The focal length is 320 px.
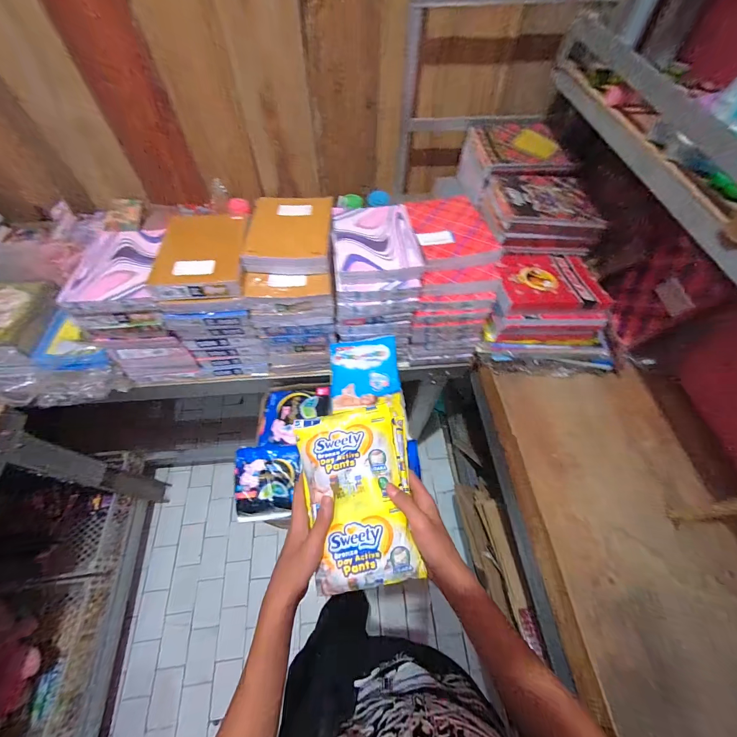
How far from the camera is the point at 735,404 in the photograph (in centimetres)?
66.1

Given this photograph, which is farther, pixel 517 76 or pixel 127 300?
pixel 517 76

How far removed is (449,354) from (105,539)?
1.25 metres

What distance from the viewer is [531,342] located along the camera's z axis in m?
0.78

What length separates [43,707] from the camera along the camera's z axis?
894mm

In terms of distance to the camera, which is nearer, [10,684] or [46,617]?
[10,684]

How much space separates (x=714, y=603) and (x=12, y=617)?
1730mm

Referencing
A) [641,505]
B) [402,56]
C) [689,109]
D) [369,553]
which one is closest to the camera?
[369,553]

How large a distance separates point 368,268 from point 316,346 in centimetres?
22.3

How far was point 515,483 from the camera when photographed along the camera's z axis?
2.279 ft

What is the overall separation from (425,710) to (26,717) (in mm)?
1322

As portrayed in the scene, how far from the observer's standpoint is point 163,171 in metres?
1.01

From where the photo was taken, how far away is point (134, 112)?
0.89 meters

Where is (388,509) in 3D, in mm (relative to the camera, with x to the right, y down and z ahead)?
(26, 179, 406)

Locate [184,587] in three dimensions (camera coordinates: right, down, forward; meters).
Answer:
(-0.694, 0.825, 1.209)

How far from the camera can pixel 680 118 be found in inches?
20.05

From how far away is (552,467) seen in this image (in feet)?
2.27

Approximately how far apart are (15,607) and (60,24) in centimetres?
154.3

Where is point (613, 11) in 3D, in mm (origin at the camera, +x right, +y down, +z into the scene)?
(567, -824, 742)

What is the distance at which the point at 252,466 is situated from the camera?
612 millimetres

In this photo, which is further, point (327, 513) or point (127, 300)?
point (127, 300)

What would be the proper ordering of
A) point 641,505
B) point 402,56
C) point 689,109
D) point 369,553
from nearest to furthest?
point 369,553 < point 689,109 < point 641,505 < point 402,56

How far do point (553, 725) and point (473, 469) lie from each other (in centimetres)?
86.0
